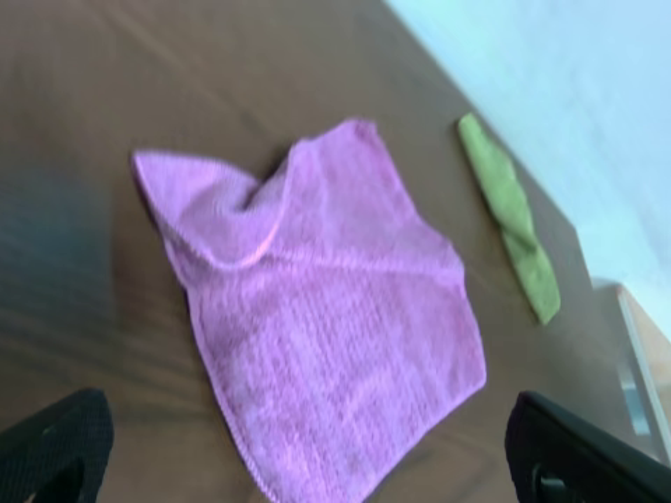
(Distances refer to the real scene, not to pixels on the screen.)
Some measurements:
Point column 312, row 431 and point column 73, row 362 are 13 centimeters apart.
Point column 30, row 358 and point column 97, row 98 are 13 centimeters apart.
Point column 181, row 390 and point column 23, row 407 are 6 centimeters apart.
The camera sees point column 73, row 362 at a depth of 17 centimeters.
Relative to point column 23, row 407, point column 97, row 98 is further back by 6 centimeters.
The camera sees point column 181, row 390 at a depth of 20 centimeters.
Out of point column 30, row 358 and point column 596, row 453, the one further from the camera is point column 30, row 358.
